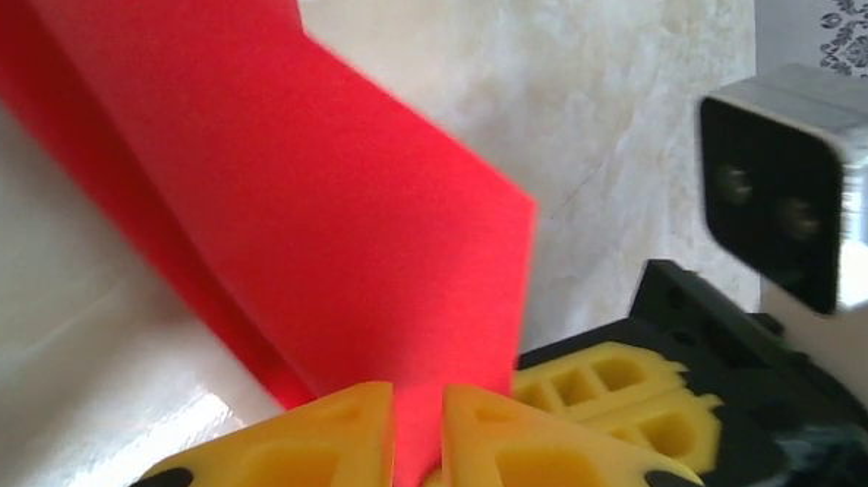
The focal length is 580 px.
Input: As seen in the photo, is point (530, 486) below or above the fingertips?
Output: below
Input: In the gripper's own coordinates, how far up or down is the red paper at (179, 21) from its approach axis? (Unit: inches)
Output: 2.2 up
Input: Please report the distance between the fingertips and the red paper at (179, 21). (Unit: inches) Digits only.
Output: 3.0
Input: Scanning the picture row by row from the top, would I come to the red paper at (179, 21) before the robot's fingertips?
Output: yes
